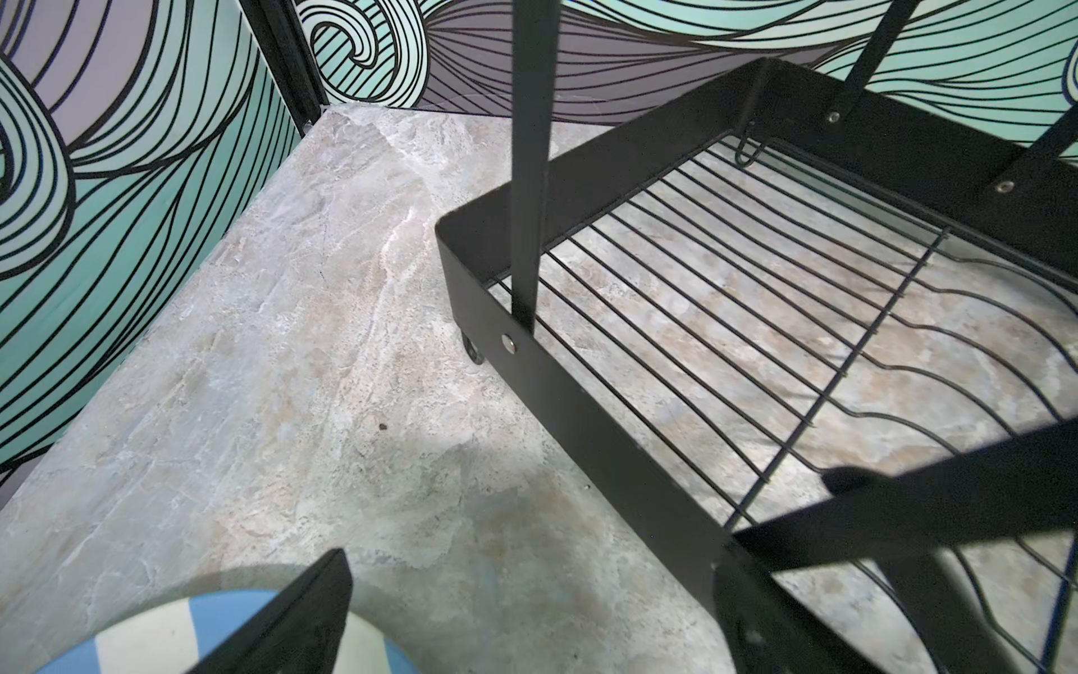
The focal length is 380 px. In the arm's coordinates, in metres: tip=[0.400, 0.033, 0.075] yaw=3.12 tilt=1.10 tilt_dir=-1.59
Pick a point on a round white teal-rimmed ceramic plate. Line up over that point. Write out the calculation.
Round white teal-rimmed ceramic plate: pixel (159, 642)
Where the gripper would land: (531, 587)
Offset right in the image: about -0.132 m
Offset up in the image: about -0.017 m
Image right, in the arm's axes = (cos(yaw), sin(yaw)) = (cos(3.12), sin(3.12)) = (-1.000, 0.022)
Image up, in the arm's axes = (-sin(yaw), cos(yaw)) = (-0.022, -1.000)
Move = offset right * image right + offset up * image up = -0.132 * (-1.000, 0.022) + (-0.017) * (-0.022, -1.000) = (0.132, 0.014) m
Goal = tip + move = (0.400, 0.033) + (0.132, 0.014) = (0.532, 0.047) m
Length of the move = sqrt(0.132^2 + 0.014^2) = 0.133 m
Lined up to begin with (within 0.02 m)? 0.133 >= 0.02, so no
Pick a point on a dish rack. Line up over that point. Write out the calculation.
Dish rack: pixel (765, 296)
Where the gripper would land: (531, 587)
Offset right in the image: about 0.136 m
Offset up in the image: about 0.135 m
Image right, in the arm's axes = (cos(yaw), sin(yaw)) = (cos(3.12), sin(3.12)) = (-1.000, 0.022)
Image up, in the arm's axes = (-sin(yaw), cos(yaw)) = (-0.022, -1.000)
Move = offset right * image right + offset up * image up = 0.136 * (-1.000, 0.022) + 0.135 * (-0.022, -1.000) = (-0.139, -0.132) m
Goal = tip + move = (0.400, 0.033) + (-0.139, -0.132) = (0.261, -0.099) m
Length of the move = sqrt((-0.139)^2 + (-0.132)^2) = 0.192 m
Lined up to begin with (within 0.02 m)? 0.192 >= 0.02, so no
